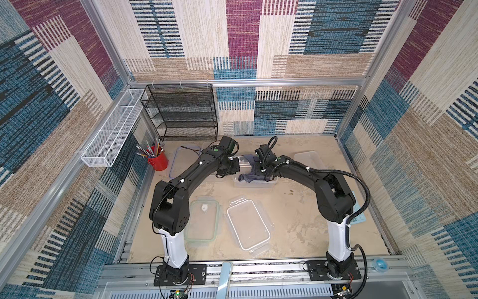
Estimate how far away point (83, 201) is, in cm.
67.8
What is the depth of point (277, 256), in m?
0.791
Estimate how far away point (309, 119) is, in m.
1.180
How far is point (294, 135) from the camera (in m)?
1.262
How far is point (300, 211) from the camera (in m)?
0.914
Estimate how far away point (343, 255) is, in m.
0.631
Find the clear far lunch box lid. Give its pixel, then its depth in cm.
(250, 224), 87.6 cm
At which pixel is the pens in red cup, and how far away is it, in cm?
(153, 154), 104.2 cm
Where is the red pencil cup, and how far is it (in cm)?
(159, 163), 102.6 cm
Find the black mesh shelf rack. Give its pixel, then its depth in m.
(188, 112), 1.122 m
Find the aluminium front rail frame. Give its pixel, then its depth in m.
(284, 279), 0.740 m
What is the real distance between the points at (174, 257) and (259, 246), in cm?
36.6
